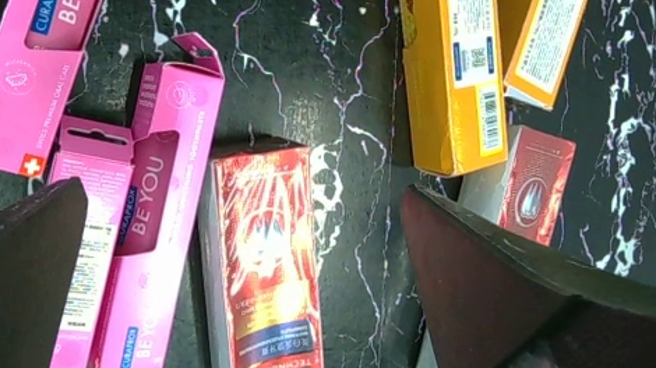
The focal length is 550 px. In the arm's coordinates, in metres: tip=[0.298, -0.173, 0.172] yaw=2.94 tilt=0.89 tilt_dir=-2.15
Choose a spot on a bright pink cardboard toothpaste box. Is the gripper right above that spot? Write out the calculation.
Bright pink cardboard toothpaste box: at (94, 154)
Where the gripper would land: (134, 149)
Error right in the picture ≈ -0.021 m
Error up in the picture ≈ -0.001 m
Picture right, in the arm's axes = (cos(yaw), sin(yaw)) = (cos(2.94), sin(2.94)) = (-0.980, 0.200)
Picture up, in the arm's axes = (-sin(yaw), cos(yaw)) = (-0.200, -0.980)
Move = error right × picture right + error up × picture up = -0.021 × (-0.980, 0.200) + (-0.001) × (-0.200, -0.980) = (0.021, -0.003) m
New position = tip + move = (0.298, -0.173) + (0.021, -0.003) = (0.319, -0.176) m
Length of the move = √(0.021² + (-0.003)²) = 0.021 m
Lined up (within 0.02 m)? 0.021 ≥ 0.02, so no
